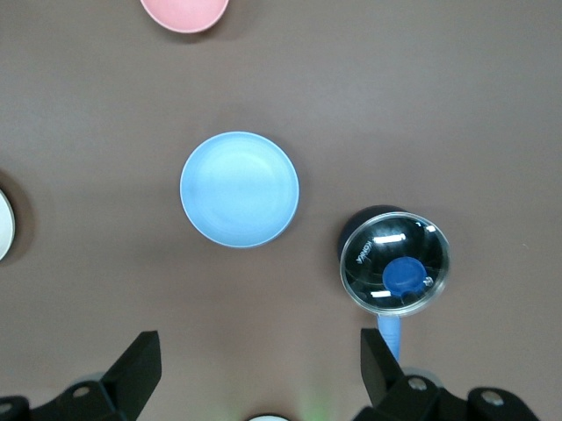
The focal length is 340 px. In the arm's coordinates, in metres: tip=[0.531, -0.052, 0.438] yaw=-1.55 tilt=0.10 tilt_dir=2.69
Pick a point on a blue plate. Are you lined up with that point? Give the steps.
Blue plate: at (239, 183)
Going straight down, the gripper lands at: (285, 195)
Error right in the image ≈ -0.081 m
Error up in the image ≈ 0.022 m
Image right, in the arm's axes = (cos(yaw), sin(yaw)) = (cos(-1.55), sin(-1.55)) = (0.021, -1.000)
Image up, in the arm's axes = (-sin(yaw), cos(yaw)) = (1.000, 0.021)
Move = error right · image right + error up · image up = -0.081 · (0.021, -1.000) + 0.022 · (1.000, 0.021) = (0.020, 0.081) m
Target = tip + move = (0.531, -0.052) + (0.020, 0.081) = (0.551, 0.029) m
Distance to move = √(0.020² + 0.081²) = 0.083 m
Lined up (within 0.02 m)? 0.083 ≥ 0.02, so no
